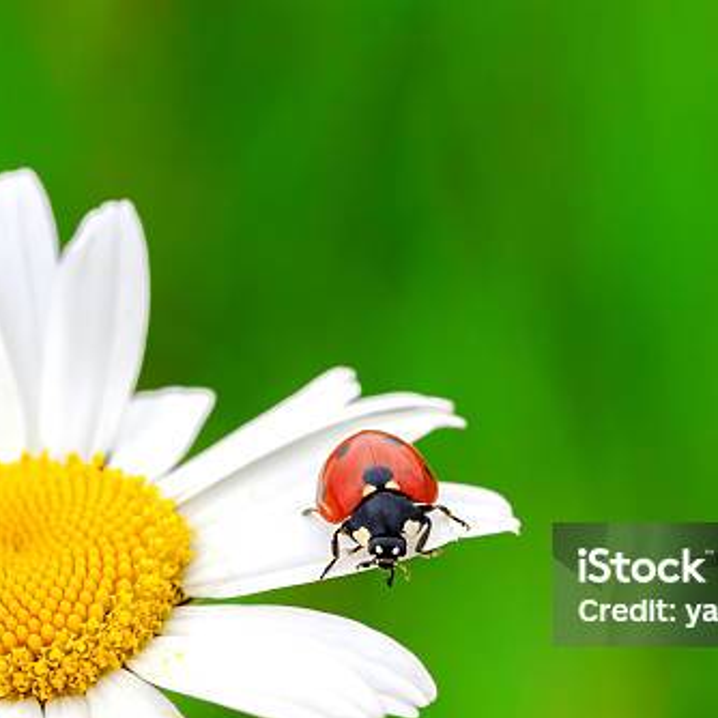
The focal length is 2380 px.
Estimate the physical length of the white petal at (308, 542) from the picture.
About 1.5 cm
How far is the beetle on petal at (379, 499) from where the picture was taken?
About 10.4 cm
